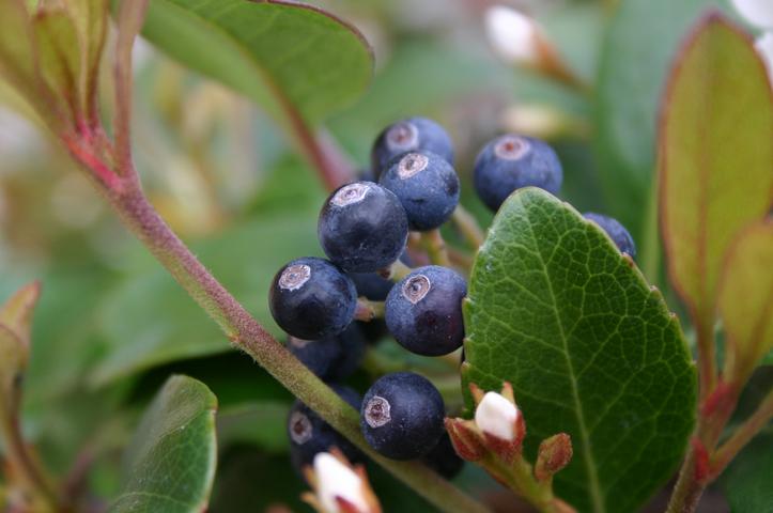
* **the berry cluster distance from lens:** 12.5 centimeters
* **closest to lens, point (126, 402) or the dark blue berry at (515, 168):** The dark blue berry at (515, 168)
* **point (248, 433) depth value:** 16.1 centimeters
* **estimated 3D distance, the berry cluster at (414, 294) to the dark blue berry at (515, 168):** 2.3 centimeters
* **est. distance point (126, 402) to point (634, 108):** 7.4 centimeters
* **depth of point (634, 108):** 17.7 centimeters
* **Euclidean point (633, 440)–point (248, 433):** 4.9 centimeters
